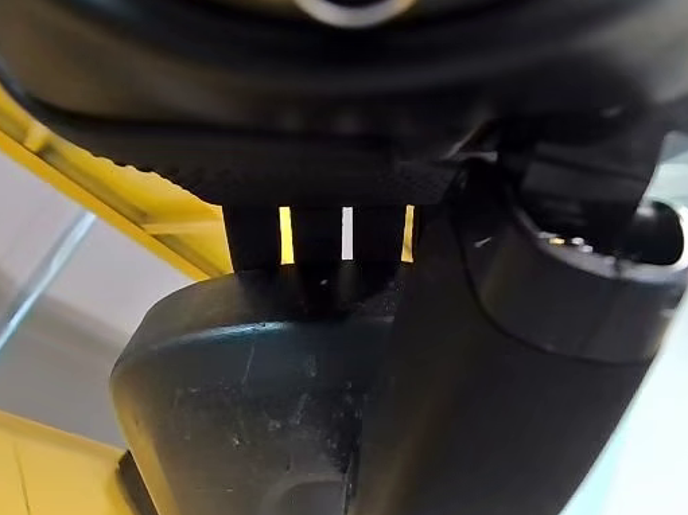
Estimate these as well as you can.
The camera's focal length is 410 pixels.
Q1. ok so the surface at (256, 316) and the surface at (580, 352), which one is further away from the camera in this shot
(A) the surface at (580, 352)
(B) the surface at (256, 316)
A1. B

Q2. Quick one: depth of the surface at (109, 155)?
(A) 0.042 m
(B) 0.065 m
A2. B

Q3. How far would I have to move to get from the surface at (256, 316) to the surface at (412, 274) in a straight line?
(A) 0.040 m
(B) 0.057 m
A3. A

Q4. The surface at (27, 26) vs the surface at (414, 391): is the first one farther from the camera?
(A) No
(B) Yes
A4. A

